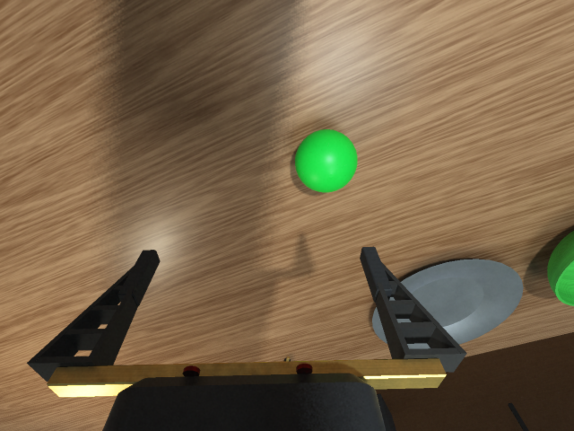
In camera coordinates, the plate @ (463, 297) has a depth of 421 mm.
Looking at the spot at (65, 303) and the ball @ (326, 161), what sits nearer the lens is the ball @ (326, 161).
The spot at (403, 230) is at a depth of 347 mm.
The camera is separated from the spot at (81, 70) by 234 mm.
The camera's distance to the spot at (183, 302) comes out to 409 mm.
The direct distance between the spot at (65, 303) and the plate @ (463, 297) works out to 580 mm.
